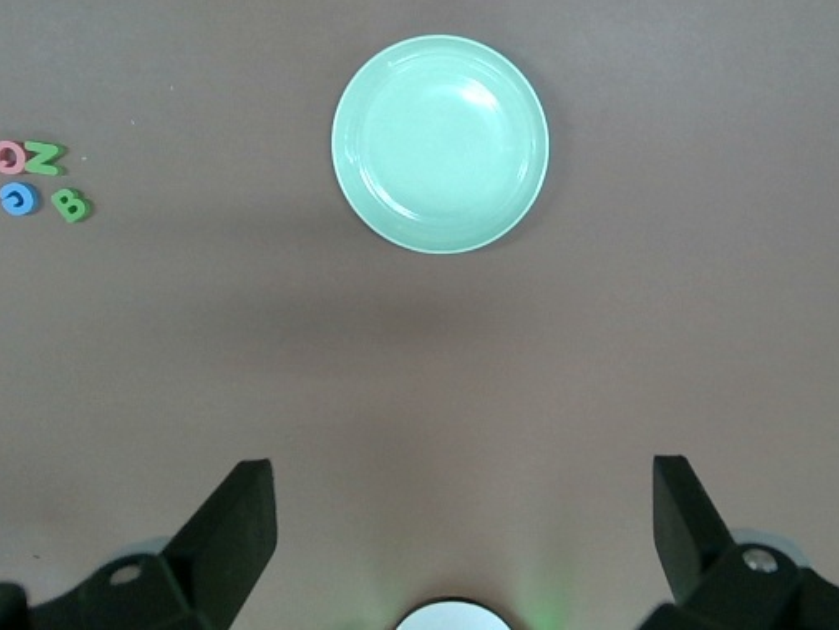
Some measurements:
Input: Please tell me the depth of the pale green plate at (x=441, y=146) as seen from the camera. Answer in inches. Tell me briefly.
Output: The distance between the lens and the pale green plate at (x=441, y=146) is 23.8 inches.
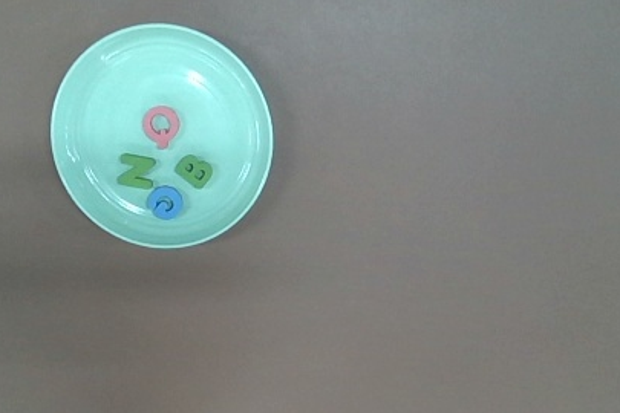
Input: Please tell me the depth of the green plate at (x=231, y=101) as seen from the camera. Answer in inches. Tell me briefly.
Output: The distance between the lens and the green plate at (x=231, y=101) is 21.2 inches.
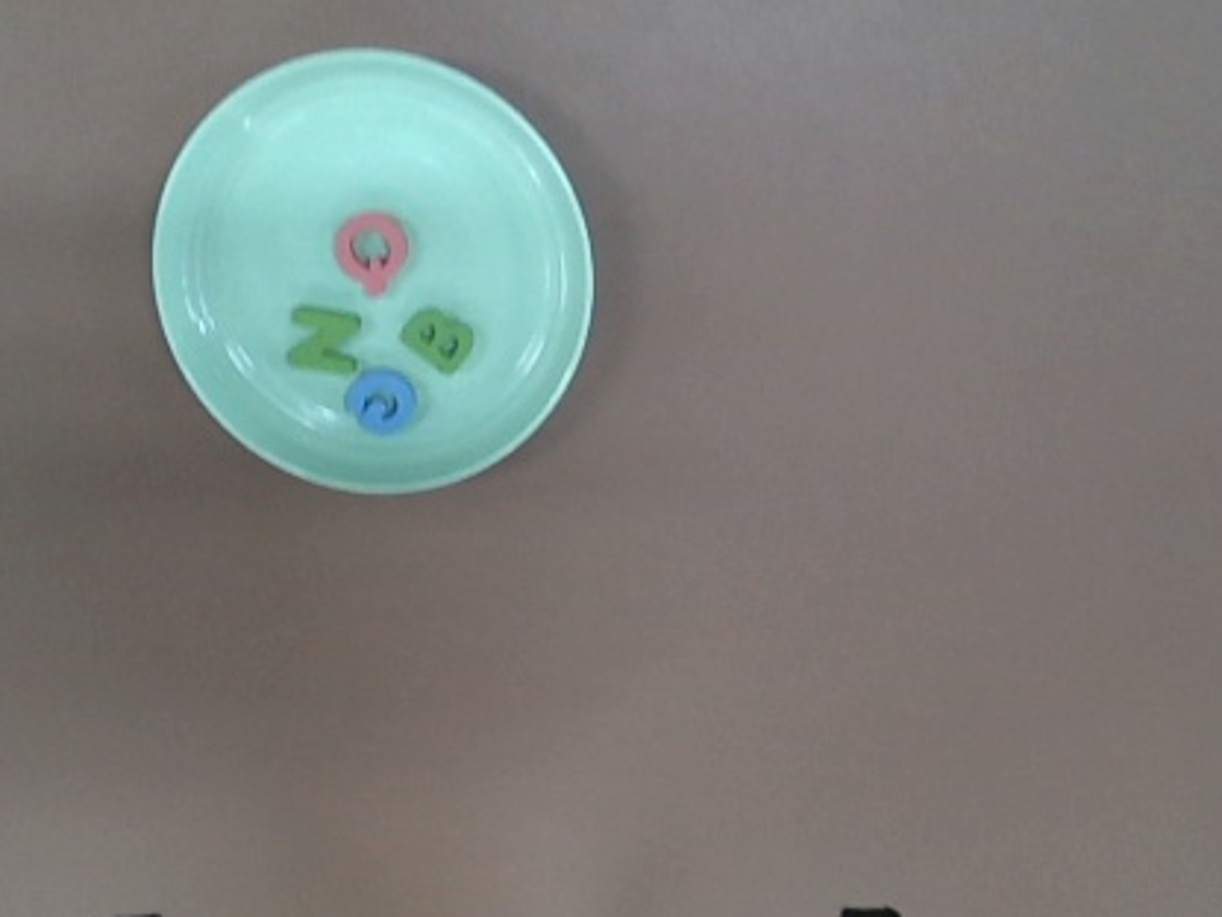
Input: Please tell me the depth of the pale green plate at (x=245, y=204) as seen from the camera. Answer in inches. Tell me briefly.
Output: The distance between the lens and the pale green plate at (x=245, y=204) is 20.4 inches.
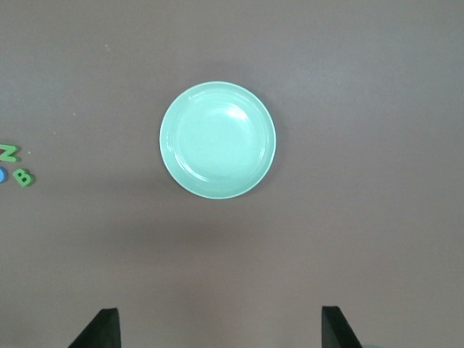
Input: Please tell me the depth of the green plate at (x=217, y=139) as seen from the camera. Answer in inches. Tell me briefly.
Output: The distance between the lens and the green plate at (x=217, y=139) is 23.6 inches.
